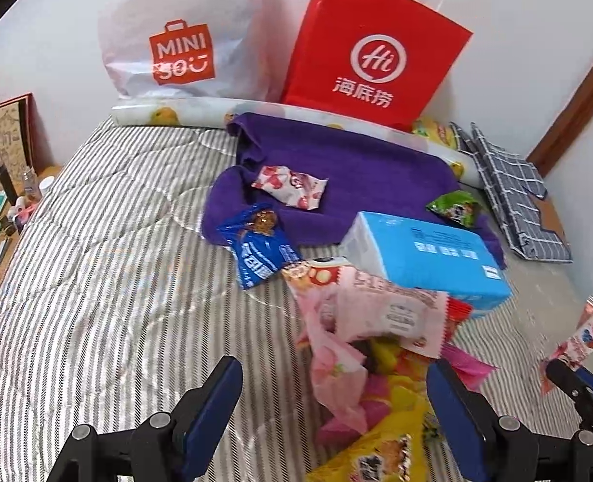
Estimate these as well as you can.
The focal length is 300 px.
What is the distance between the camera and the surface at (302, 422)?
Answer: 0.172 m
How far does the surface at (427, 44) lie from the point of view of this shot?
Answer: 0.352 m
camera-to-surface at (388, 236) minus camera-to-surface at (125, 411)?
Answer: 0.086 m
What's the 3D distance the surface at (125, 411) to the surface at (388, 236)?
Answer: 0.237 m
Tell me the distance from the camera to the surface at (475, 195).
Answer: 0.503 m
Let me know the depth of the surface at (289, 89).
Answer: 0.434 m
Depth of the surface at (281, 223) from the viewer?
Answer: 0.248 m
